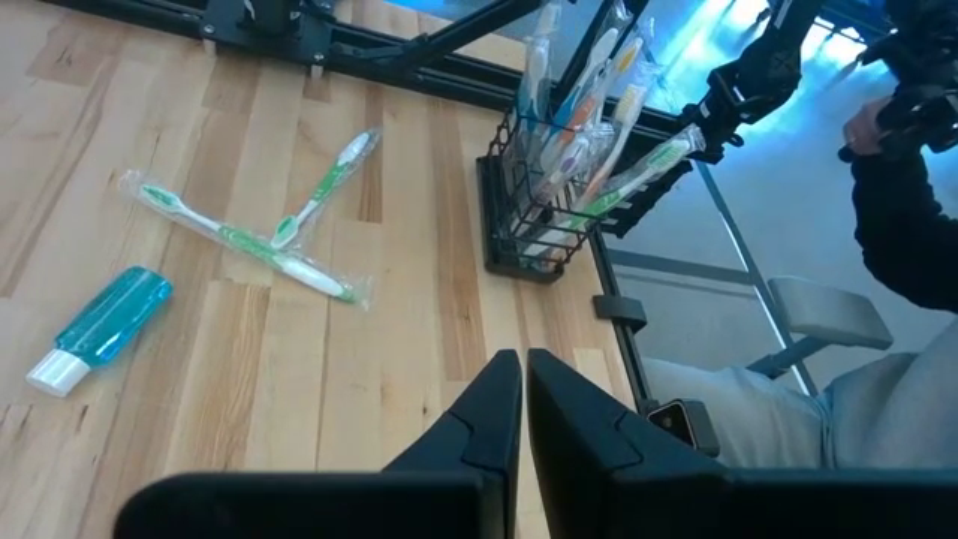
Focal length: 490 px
Pushing the blue mouthwash bottle located at column 114, row 315 from its right side in the image, would it travel toward the middle or the edge of the photo?
the edge
Does a rightward nudge carry the blue mouthwash bottle located at column 114, row 315 away from the centre or toward the centre of the image?
toward the centre
